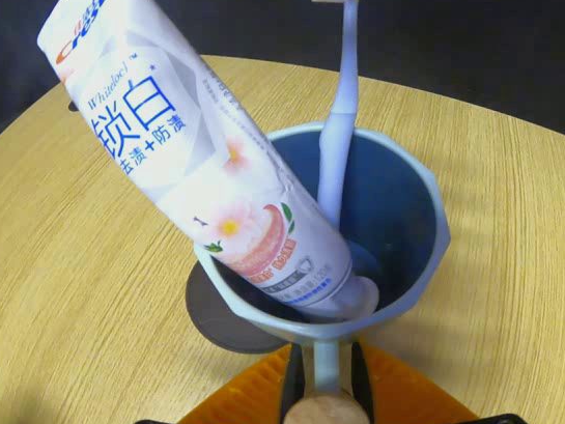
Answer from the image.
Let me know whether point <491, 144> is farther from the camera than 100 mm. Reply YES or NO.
YES

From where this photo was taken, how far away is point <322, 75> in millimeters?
About 279 mm

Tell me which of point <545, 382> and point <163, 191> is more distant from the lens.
Point <545, 382>

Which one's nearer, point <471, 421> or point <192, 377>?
Point <471, 421>

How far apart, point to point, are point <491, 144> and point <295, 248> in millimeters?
About 211 mm

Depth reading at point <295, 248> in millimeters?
About 88 mm

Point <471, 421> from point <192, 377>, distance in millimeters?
About 130 mm

